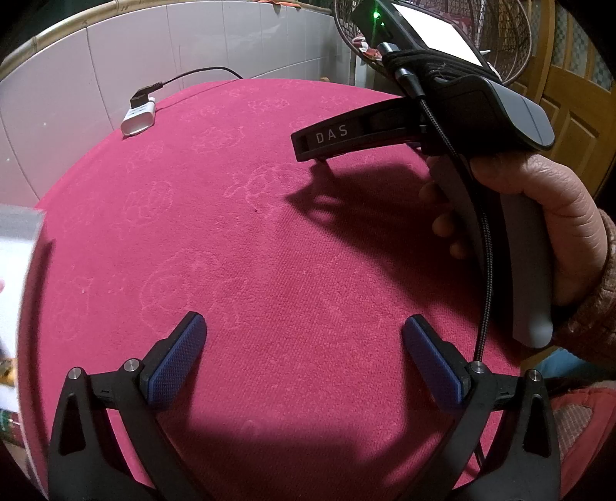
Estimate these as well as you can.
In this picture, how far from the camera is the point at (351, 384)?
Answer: 98 mm
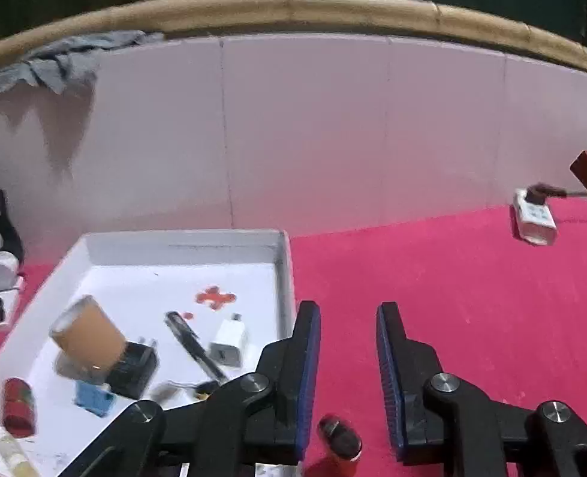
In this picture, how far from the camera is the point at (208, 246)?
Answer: 415 mm
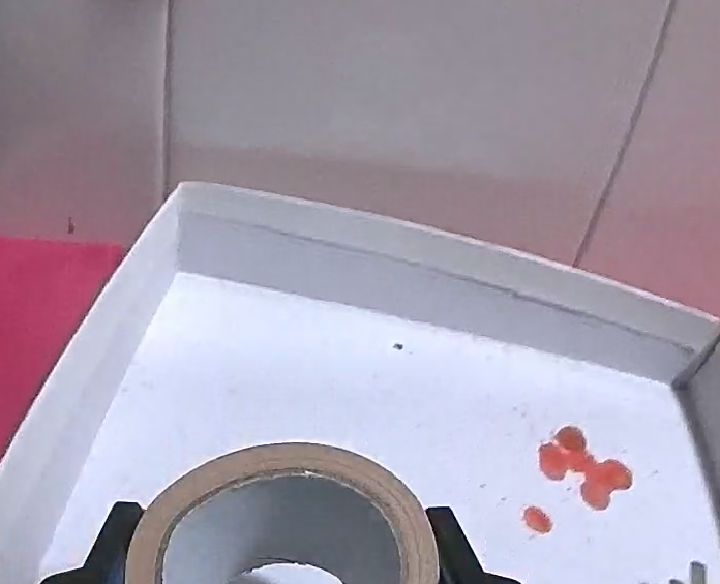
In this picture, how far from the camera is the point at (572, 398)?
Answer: 255 mm
